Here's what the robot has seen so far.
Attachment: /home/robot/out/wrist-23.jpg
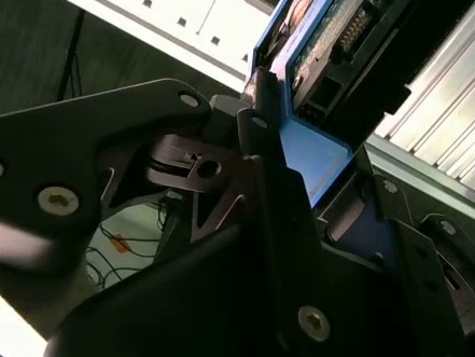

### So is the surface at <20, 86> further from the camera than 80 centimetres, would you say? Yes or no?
Yes.

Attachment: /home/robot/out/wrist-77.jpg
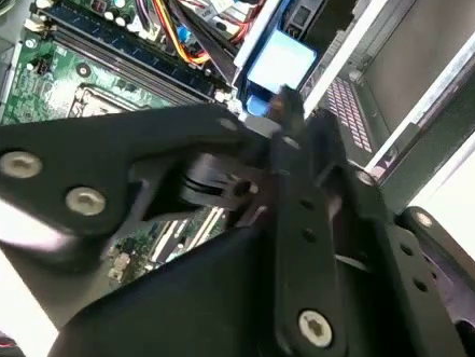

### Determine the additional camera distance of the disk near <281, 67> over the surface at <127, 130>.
9.8 centimetres.

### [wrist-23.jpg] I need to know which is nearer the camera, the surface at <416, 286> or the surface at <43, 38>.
The surface at <416, 286>.

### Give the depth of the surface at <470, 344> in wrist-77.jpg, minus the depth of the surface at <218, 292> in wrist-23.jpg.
2.3 centimetres.

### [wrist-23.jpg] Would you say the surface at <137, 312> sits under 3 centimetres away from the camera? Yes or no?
No.

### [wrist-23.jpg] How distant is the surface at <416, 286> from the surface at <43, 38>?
143.7 centimetres.

